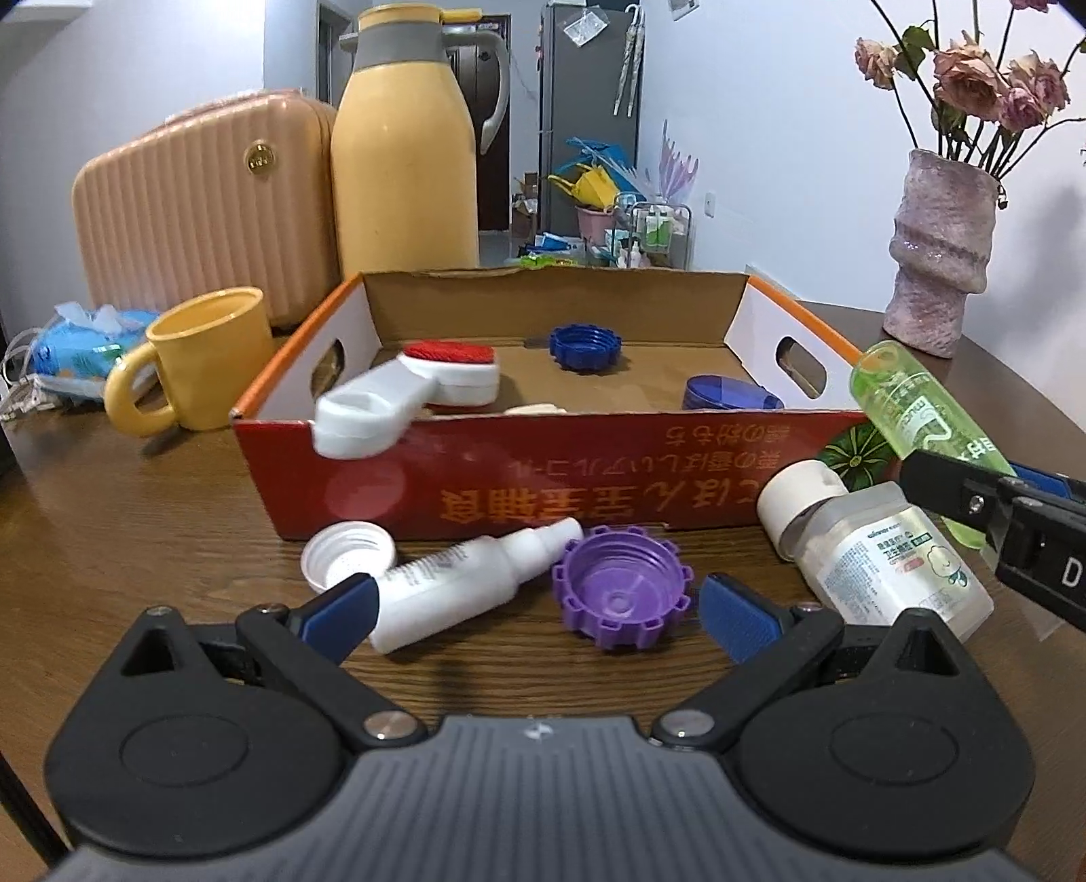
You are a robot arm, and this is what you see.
[INFO] depth to the yellow thermos located at [408, 143]: 36.0cm.
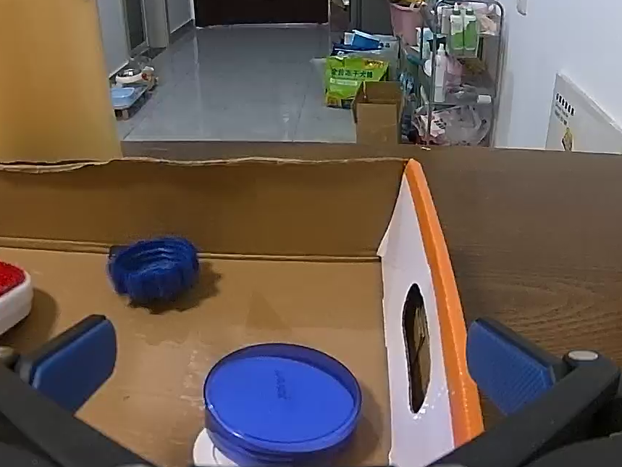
[INFO] depth to the ridged cap located at [155, 267]: 29.5cm.
